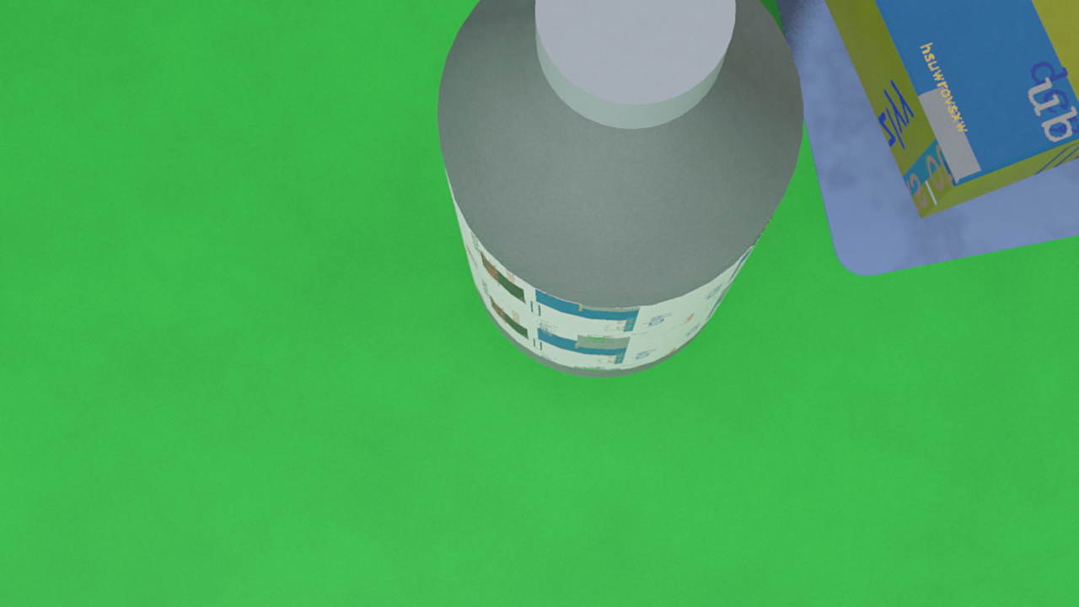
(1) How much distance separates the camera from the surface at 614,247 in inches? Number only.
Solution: 11.1
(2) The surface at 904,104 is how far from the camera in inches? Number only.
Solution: 15.5
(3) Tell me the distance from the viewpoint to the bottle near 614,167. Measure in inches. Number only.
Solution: 10.5
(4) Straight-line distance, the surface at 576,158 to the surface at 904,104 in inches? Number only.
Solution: 6.1
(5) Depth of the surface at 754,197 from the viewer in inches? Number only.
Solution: 11.3
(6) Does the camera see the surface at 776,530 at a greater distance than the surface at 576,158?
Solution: yes
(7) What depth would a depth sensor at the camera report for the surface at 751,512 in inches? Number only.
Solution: 16.0
